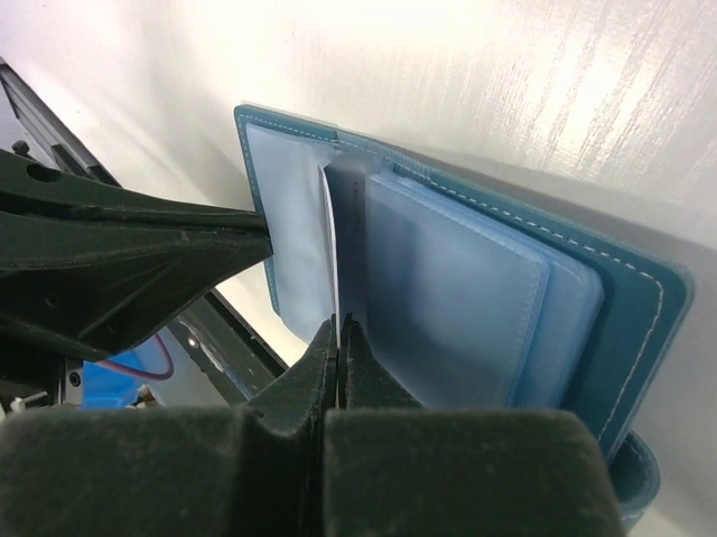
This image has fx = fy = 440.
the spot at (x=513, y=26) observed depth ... 8.5 centimeters
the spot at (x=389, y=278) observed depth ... 13.0 centimeters
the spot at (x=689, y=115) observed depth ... 7.1 centimeters
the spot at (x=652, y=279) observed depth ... 8.2 centimeters
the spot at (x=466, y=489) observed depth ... 3.0 centimeters
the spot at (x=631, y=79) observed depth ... 7.5 centimeters
